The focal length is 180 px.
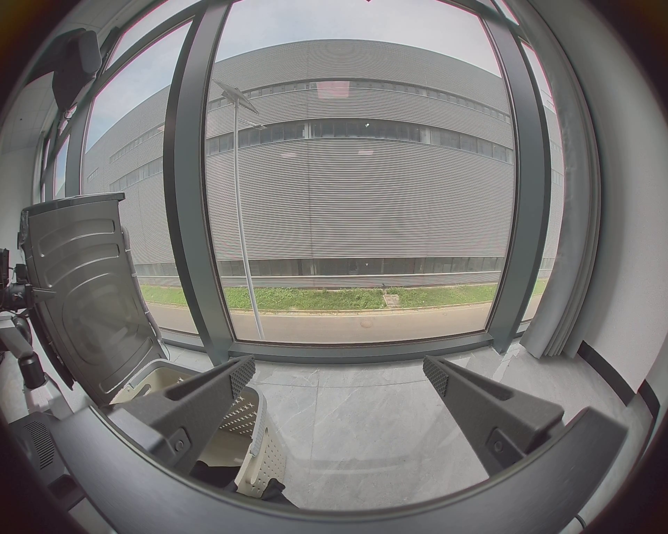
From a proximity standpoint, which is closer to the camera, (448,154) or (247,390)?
(247,390)

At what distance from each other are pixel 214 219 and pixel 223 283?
0.29 m

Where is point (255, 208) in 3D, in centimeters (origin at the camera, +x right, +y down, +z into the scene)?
(-30.3, -22.9, 65.0)

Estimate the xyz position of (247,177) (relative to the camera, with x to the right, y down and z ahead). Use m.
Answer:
(-0.329, -0.341, 0.609)

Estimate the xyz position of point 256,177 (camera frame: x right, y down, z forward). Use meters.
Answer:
(-0.294, -0.339, 0.610)

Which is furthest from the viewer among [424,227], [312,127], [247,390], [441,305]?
[441,305]

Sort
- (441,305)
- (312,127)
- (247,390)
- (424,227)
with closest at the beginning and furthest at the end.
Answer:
(247,390)
(312,127)
(424,227)
(441,305)

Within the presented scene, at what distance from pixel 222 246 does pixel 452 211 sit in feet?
3.22

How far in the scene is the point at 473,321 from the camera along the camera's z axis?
83.0cm

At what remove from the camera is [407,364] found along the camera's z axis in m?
0.75

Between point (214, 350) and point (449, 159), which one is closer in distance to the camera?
point (449, 159)

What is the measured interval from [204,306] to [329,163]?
0.75 meters

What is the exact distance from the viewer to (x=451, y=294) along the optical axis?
30.45 inches

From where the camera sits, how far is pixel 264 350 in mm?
803

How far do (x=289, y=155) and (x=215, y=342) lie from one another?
2.759ft

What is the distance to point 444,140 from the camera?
55.6 centimetres

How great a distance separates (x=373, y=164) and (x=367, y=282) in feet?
1.53

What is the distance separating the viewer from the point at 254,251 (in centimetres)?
70.7

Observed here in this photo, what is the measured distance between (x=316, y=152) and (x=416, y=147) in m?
0.38

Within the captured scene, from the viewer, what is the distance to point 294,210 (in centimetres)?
65.4

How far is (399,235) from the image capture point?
686mm

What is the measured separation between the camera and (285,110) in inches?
20.63

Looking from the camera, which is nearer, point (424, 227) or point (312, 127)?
point (312, 127)
